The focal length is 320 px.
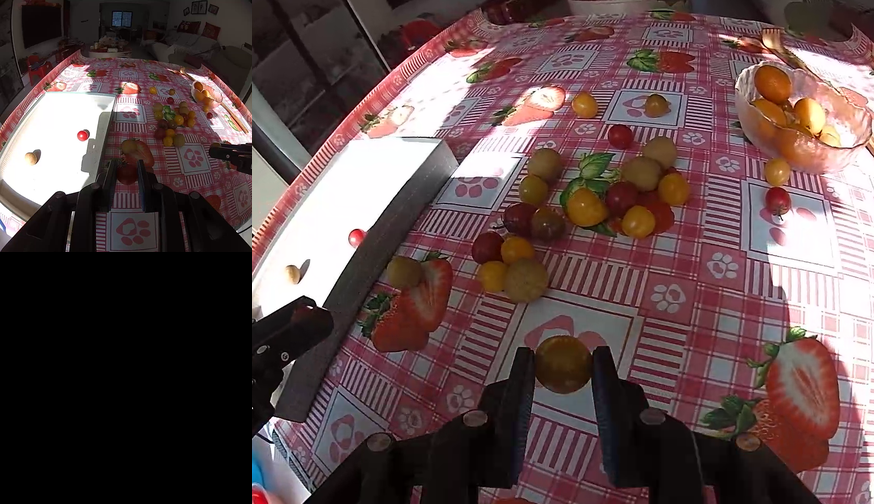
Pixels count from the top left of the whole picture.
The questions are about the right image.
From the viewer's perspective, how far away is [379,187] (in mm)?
307

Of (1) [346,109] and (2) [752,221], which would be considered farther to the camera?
(1) [346,109]

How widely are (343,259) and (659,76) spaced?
0.38 meters

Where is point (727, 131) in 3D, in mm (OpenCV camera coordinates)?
(141, -108, 240)

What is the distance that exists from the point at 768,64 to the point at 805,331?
226 millimetres

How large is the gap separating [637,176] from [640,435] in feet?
0.56

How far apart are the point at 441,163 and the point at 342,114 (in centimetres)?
189.7

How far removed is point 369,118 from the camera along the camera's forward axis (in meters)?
0.40

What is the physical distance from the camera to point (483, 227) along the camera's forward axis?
0.24 metres

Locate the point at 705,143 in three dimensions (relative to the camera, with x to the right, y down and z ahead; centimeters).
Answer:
(11.6, -9.1, 23.5)

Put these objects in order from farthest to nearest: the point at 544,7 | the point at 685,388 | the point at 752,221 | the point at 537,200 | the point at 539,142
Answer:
the point at 544,7
the point at 539,142
the point at 537,200
the point at 752,221
the point at 685,388

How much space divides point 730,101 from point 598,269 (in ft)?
0.75

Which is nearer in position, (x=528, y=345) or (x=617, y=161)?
(x=528, y=345)

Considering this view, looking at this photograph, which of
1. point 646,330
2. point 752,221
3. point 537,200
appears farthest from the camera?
point 537,200

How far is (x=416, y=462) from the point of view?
0.187ft

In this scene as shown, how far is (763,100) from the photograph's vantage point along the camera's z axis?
0.665 ft

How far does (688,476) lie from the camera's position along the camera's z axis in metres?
0.05

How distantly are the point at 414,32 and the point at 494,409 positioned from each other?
244.1 centimetres

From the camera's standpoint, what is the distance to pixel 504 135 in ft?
0.98

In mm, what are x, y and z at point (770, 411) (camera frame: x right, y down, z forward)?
(106, 78, 122)

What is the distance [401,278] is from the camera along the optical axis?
208mm

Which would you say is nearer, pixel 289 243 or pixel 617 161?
pixel 617 161

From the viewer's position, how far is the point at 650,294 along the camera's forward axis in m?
0.18
